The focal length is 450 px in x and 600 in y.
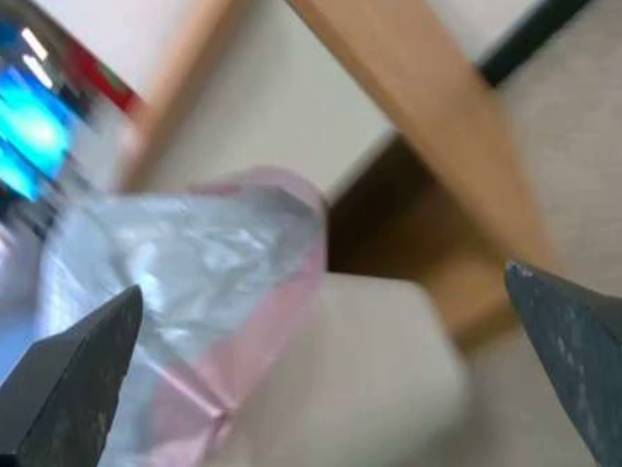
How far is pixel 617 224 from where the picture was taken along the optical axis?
0.539 meters

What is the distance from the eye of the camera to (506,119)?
2.419 feet

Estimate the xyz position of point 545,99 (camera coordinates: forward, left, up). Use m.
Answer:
(0.701, -0.356, 0.153)

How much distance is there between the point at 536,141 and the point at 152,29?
2.009ft

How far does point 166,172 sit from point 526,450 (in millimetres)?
435

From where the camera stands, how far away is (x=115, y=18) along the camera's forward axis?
717 mm

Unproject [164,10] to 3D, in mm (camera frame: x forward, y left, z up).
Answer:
(710, 234, 267)

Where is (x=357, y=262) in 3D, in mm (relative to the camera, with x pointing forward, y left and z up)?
(714, -73, -35)

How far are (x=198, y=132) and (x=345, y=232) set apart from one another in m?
0.404

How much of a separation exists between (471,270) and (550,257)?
110 millimetres

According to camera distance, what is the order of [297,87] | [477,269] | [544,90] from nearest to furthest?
[297,87]
[477,269]
[544,90]

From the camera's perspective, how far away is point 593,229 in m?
0.556

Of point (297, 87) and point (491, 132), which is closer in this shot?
point (297, 87)

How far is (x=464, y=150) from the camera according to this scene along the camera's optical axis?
517 mm

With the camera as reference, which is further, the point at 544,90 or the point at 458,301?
the point at 544,90

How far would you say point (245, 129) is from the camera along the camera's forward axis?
40.8cm

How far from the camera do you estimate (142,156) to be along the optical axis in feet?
1.353

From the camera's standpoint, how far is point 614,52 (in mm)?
644

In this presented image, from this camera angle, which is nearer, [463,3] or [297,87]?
[297,87]

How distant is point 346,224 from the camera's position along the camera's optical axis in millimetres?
779

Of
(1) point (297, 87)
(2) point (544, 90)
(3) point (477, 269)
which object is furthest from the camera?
(2) point (544, 90)

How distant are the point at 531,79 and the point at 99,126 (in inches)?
36.42

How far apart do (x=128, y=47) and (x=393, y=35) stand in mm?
477
